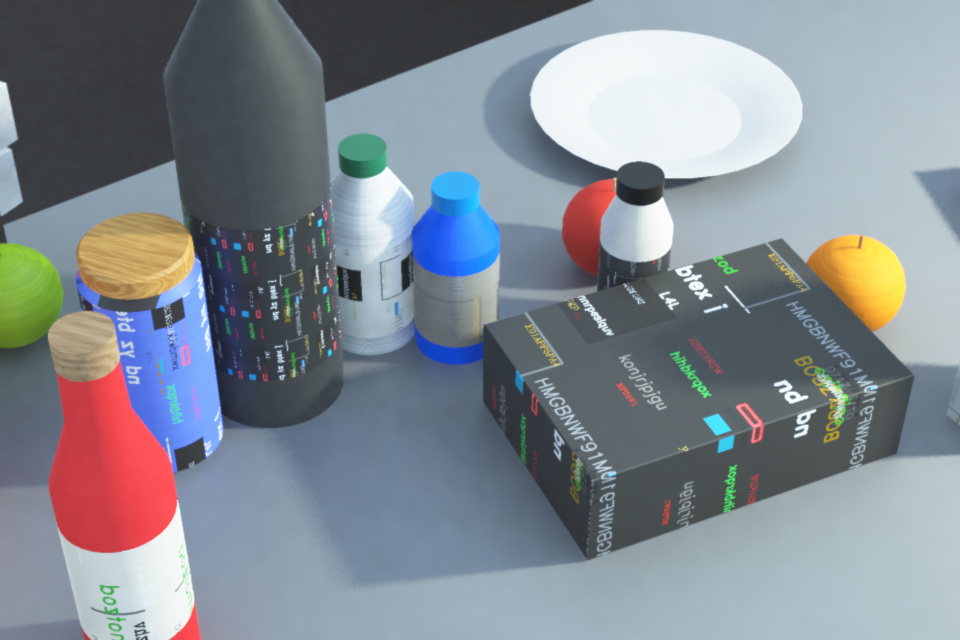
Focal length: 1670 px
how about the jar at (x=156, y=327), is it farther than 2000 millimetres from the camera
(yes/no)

no

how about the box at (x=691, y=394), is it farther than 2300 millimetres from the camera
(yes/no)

no

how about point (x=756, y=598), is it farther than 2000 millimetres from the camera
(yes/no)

no

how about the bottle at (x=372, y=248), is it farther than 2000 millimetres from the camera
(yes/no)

no

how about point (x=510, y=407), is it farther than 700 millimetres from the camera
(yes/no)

yes

